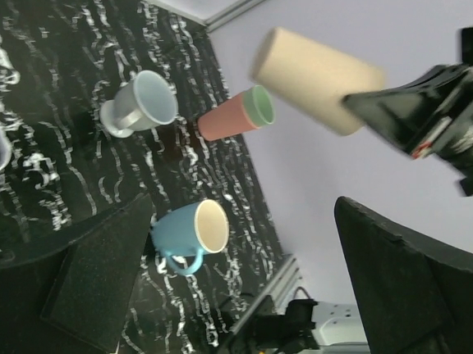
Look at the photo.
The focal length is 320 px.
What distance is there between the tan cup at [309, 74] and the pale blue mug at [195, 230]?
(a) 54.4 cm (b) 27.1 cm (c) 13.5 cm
(b)

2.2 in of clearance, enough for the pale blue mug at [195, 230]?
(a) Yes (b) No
(b)

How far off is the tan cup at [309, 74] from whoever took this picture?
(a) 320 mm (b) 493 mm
(a)

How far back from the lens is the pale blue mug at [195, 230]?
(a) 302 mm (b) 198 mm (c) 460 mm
(c)

